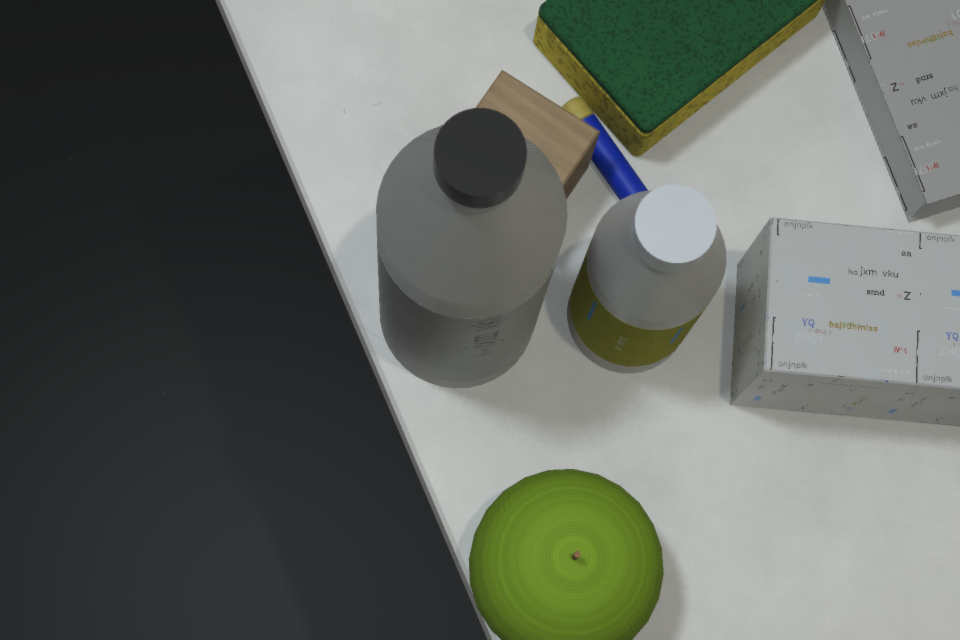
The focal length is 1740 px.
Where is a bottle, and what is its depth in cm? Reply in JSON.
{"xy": [466, 248], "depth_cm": 59.1}
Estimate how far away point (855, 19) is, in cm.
77.6
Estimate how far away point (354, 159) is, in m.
0.78
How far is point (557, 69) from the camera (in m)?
0.79
